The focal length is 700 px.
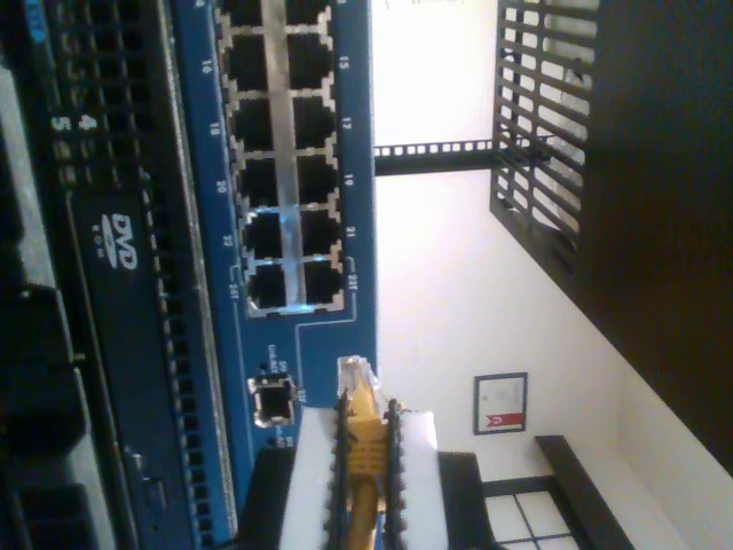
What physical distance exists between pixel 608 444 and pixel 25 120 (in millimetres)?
3268

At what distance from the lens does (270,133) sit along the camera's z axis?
0.168 m

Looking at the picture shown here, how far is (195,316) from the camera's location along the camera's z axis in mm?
173

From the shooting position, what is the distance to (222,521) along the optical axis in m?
0.199

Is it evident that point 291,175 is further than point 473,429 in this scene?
No

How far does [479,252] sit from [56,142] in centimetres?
251.6

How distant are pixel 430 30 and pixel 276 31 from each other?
209.0 cm

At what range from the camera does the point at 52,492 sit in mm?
180

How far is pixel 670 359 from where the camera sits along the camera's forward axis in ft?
1.093

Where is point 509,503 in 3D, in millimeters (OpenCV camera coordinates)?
(595, 1025, 3112)

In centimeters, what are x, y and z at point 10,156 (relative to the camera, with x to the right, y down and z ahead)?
(-7.7, -2.4, 14.8)

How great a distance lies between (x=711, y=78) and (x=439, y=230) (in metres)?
2.290

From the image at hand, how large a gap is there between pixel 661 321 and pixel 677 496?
8.989 ft

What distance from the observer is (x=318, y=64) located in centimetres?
16.4

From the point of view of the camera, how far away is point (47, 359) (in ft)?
0.557

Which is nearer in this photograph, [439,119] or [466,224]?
[439,119]

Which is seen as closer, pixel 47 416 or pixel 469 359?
pixel 47 416

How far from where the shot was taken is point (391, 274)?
263.4cm

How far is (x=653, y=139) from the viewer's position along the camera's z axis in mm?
332

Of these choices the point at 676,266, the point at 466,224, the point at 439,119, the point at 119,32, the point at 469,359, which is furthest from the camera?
the point at 469,359

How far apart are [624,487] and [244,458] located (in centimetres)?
316.0

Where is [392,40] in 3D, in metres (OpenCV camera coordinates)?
(0.053, -0.715, 2.161)

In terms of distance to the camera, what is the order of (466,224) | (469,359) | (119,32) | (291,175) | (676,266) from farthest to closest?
(469,359) → (466,224) → (676,266) → (291,175) → (119,32)
